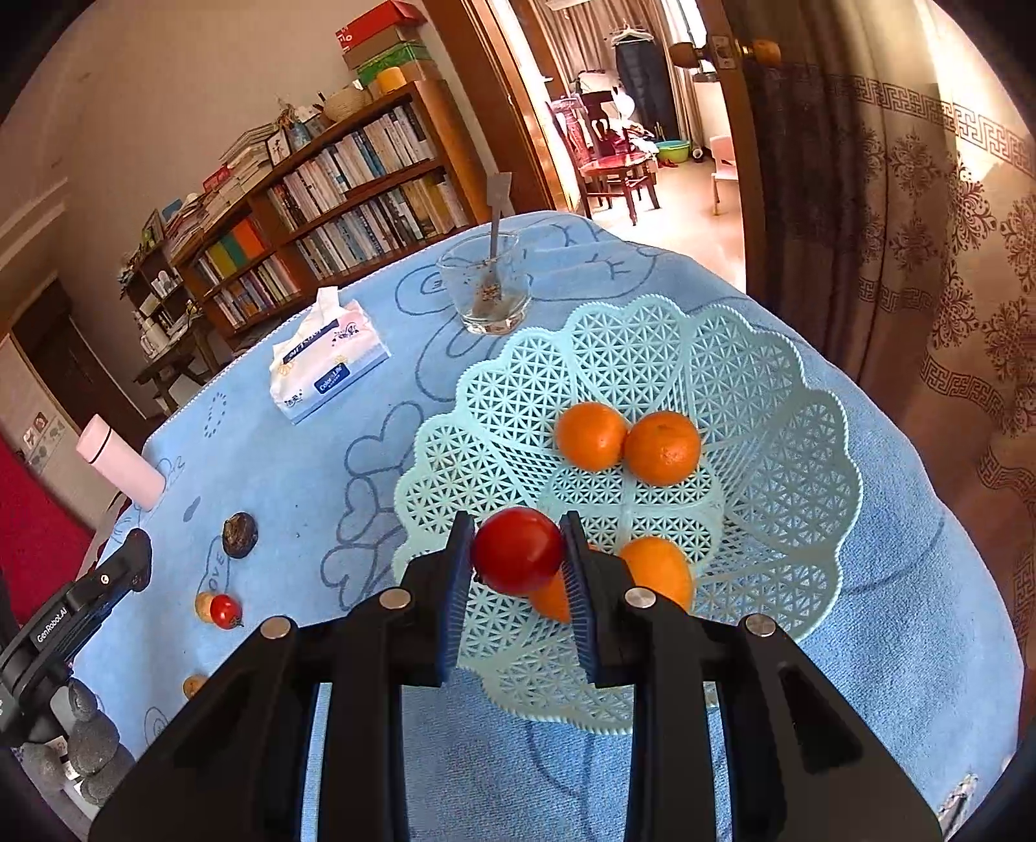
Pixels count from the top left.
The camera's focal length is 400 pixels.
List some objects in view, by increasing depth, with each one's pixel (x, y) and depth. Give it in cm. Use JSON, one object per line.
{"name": "orange fruit", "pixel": [656, 563], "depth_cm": 14.7}
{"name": "light blue plastic basket", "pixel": [770, 506], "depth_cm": 15.6}
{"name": "orange fruit", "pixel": [551, 600], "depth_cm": 15.9}
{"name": "orange fruit", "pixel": [662, 448], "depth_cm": 18.1}
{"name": "orange fruit", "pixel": [591, 436], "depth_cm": 20.2}
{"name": "dark brown dried fruit", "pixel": [239, 534], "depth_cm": 26.9}
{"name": "clear glass cup", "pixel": [490, 296], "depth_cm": 32.1}
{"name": "tissue pack", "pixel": [335, 345], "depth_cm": 35.7}
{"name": "wooden bookshelf", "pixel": [456, 157], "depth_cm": 97.8}
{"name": "wooden chair", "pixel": [599, 122], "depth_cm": 223.9}
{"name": "wooden chair", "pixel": [607, 177], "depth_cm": 226.5}

